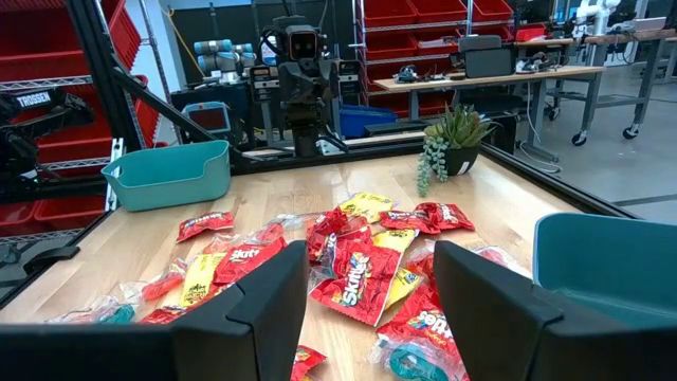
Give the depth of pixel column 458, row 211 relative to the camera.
466 millimeters

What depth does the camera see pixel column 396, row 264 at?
340 millimeters

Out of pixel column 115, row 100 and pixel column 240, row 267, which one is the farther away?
pixel column 115, row 100

